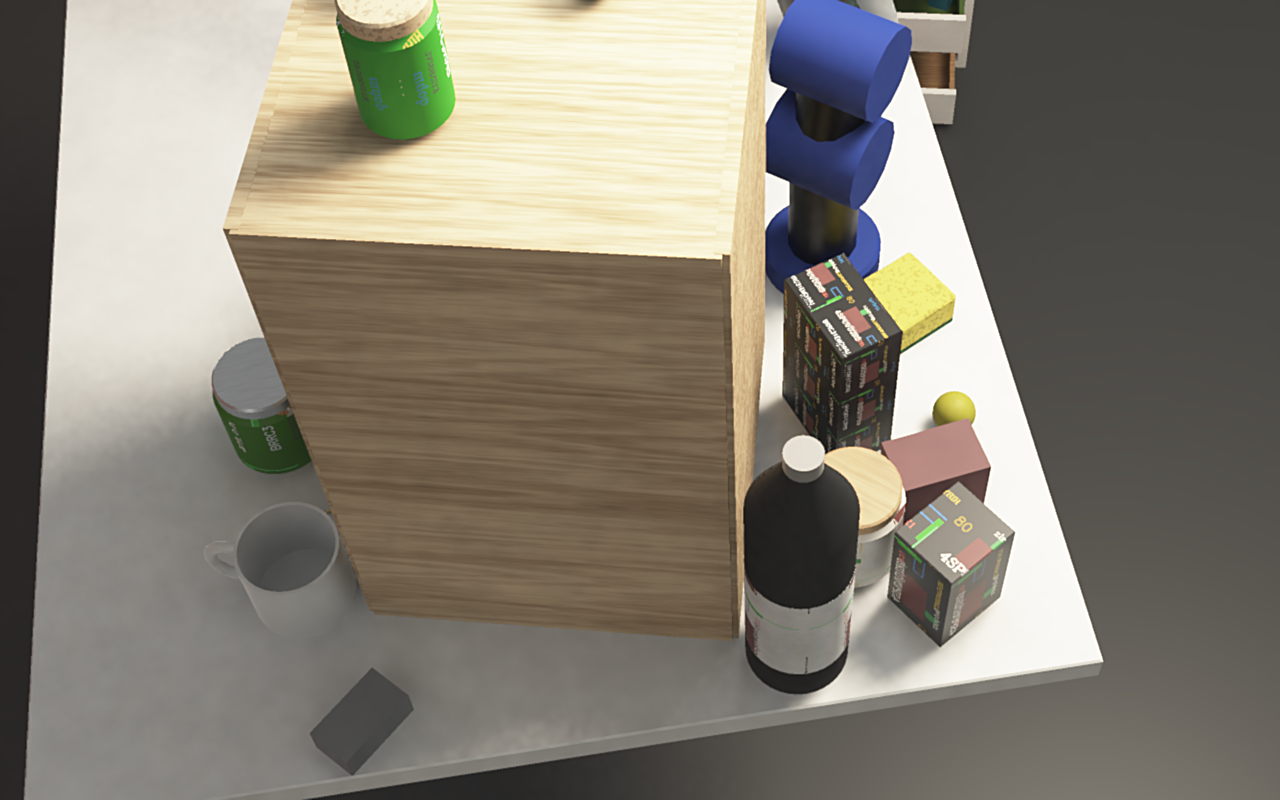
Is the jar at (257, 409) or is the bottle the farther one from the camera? The jar
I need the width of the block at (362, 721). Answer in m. 0.05 m
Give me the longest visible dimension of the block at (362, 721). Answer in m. 0.08 m
